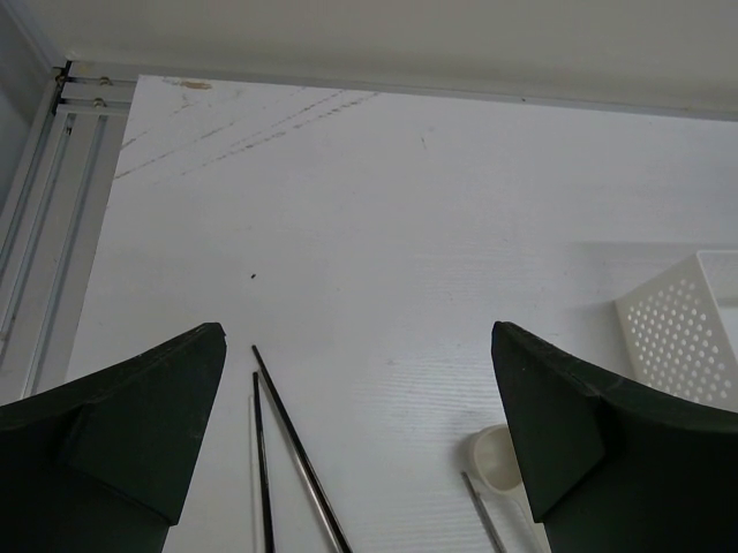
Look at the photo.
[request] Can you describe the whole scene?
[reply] The photo looks down at a white surface between two dark gripper fingers. Thin dark sticks lie near the bottom, with a small round cream-coloured object and another thin stick to the lower right. A white basket with small holes sits at the right edge, and metal rails run along the left side.
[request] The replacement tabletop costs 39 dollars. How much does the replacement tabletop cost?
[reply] The replacement tabletop costs 39 dollars.
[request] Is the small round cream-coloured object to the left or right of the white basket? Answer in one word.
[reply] Left
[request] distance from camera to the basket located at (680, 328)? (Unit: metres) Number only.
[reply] 0.342
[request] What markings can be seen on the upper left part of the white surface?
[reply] There are dark, streaky diagonal scuff marks there.
